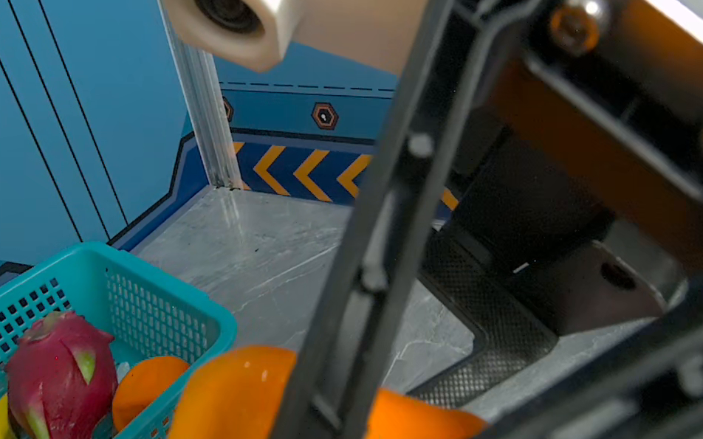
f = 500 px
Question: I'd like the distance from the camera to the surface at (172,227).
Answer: In camera coordinates, the surface at (172,227) has a depth of 0.758 m.

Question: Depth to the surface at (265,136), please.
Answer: The camera's distance to the surface at (265,136) comes out to 0.842 m.

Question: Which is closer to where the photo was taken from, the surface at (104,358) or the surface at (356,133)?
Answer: Checking the surface at (104,358) against the surface at (356,133), the one with less depth is the surface at (104,358).

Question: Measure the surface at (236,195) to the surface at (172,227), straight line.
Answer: distance from the surface at (236,195) to the surface at (172,227) is roughly 0.113 m

